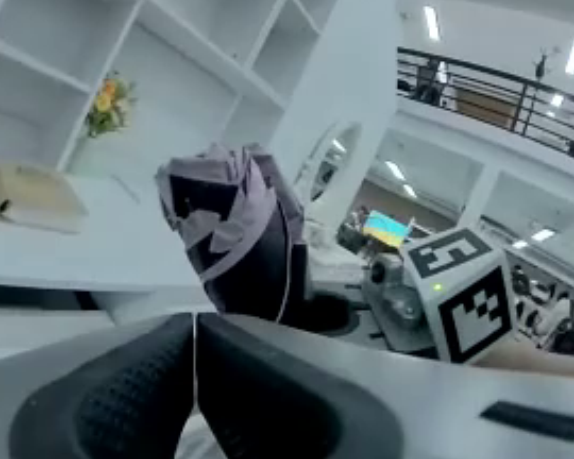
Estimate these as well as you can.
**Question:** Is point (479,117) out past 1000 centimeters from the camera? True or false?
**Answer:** False.

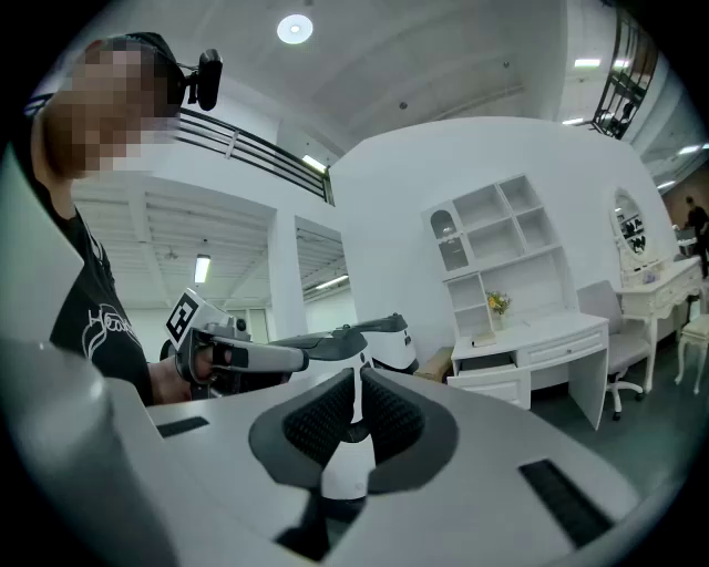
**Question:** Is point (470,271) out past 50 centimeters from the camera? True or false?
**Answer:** True.

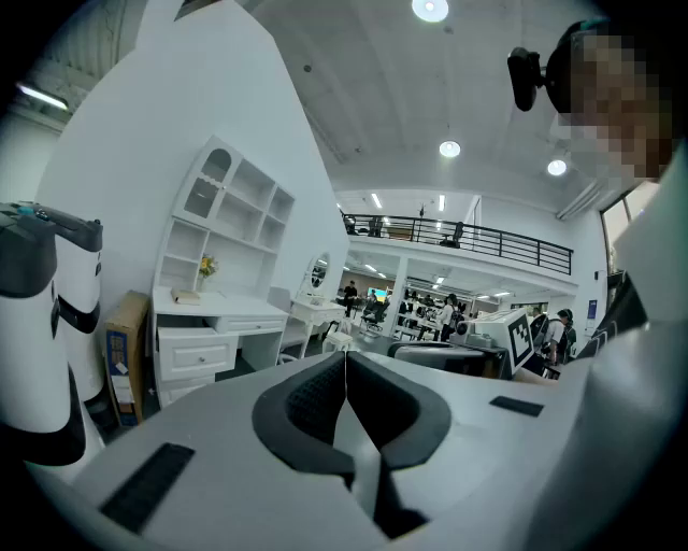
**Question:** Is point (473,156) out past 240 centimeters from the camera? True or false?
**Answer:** True.

